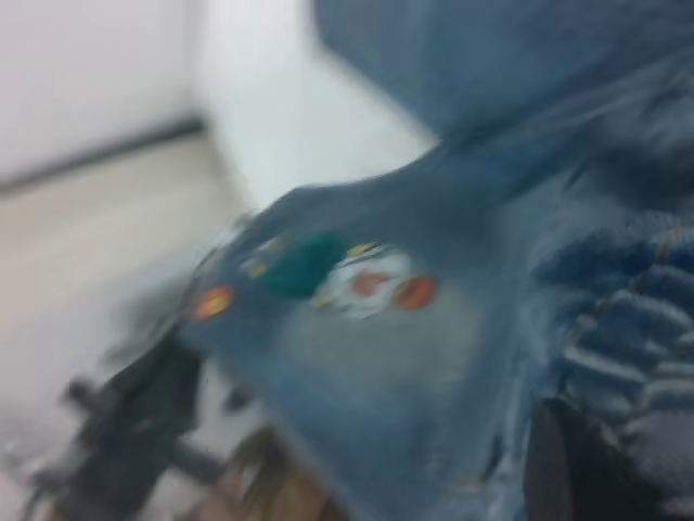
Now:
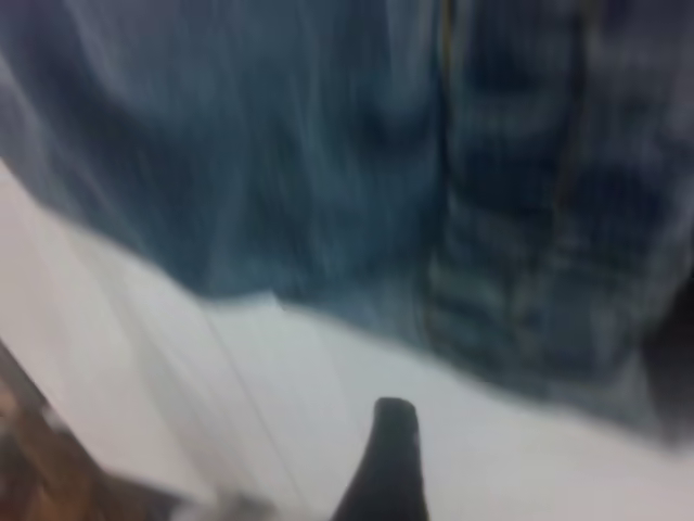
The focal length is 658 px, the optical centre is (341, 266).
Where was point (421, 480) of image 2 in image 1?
on the gripper
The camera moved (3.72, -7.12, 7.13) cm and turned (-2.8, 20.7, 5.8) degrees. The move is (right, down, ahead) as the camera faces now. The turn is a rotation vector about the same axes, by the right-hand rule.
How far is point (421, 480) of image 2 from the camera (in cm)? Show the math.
Match in image 1: it moves with the camera, so can't triangulate
Depth by eye ≈ 9.6 cm
